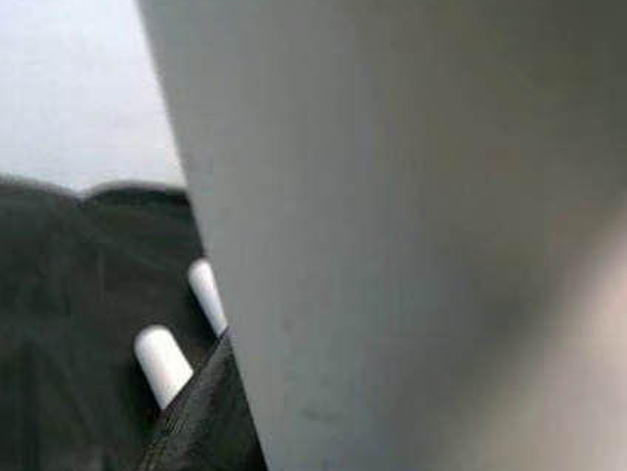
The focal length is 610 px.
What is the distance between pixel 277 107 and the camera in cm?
5.8

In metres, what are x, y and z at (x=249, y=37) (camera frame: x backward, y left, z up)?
(-0.058, 0.006, 0.019)

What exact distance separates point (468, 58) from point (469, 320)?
0.079 feet

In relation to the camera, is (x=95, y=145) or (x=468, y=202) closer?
(x=468, y=202)

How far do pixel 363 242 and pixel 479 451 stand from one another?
0.024 metres

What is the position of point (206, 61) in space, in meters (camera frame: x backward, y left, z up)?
(-0.061, 0.011, 0.018)

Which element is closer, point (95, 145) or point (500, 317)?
point (500, 317)

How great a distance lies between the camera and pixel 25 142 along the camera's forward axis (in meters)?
0.560

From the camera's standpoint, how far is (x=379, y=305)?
0.187 feet

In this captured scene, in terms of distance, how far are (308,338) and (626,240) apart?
0.032m

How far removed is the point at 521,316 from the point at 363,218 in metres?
0.018

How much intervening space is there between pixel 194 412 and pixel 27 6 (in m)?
0.519

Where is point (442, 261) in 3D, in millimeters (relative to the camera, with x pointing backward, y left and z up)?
(-56, -12, -2)

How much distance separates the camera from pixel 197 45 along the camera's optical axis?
0.061 meters

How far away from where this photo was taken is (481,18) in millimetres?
51

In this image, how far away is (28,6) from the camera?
0.492 m

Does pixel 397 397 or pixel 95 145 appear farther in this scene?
pixel 95 145

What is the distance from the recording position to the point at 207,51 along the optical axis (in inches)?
2.39

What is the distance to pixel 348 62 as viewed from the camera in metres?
0.054

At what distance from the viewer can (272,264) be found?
0.199 ft
